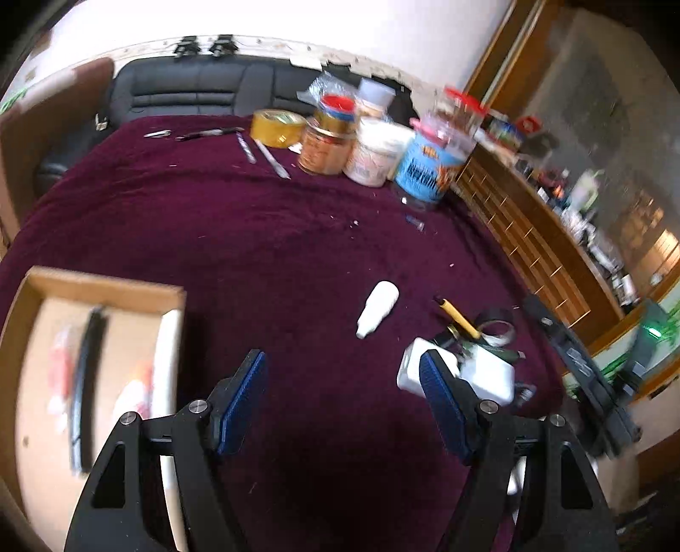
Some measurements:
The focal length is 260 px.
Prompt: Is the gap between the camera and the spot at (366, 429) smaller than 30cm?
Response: Yes

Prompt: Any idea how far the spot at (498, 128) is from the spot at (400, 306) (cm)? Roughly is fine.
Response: I'd say 121cm.

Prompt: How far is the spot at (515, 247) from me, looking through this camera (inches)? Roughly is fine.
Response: The depth is 36in.

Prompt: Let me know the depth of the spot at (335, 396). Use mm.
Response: Maybe 206mm.

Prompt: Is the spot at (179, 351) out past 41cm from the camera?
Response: No

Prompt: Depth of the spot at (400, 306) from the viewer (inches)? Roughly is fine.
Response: Looks like 11in.

